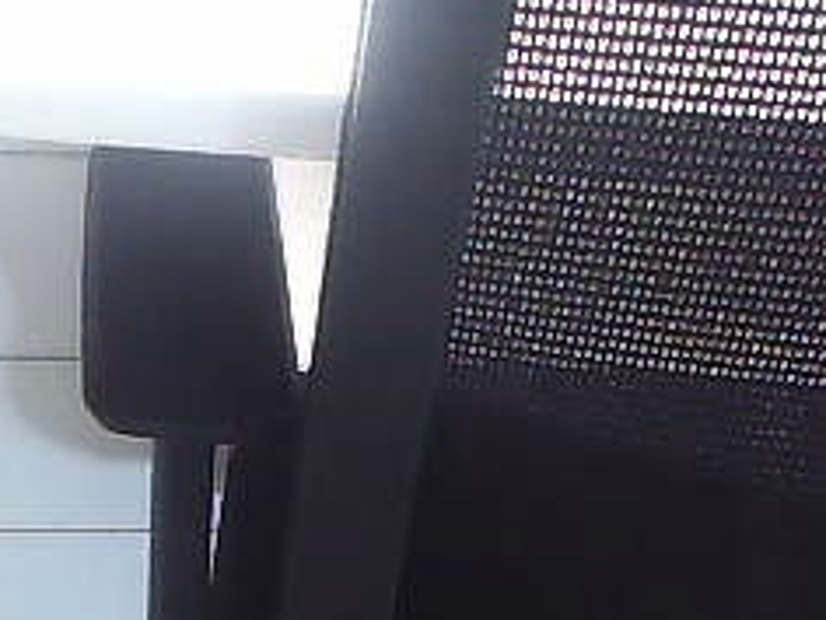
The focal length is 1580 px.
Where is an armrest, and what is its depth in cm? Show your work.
Position in the image: (187, 320)
Edges: (82, 295), (285, 295)
Apparent size = 285 - 82 = 203 px
Physical size ~ 8.1 cm
Depth = focal length * physical size / apparent size = 1580 * 8.1 / 203 = 63.0 cm
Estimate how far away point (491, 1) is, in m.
0.36
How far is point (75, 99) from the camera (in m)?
0.52
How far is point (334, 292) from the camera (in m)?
0.44
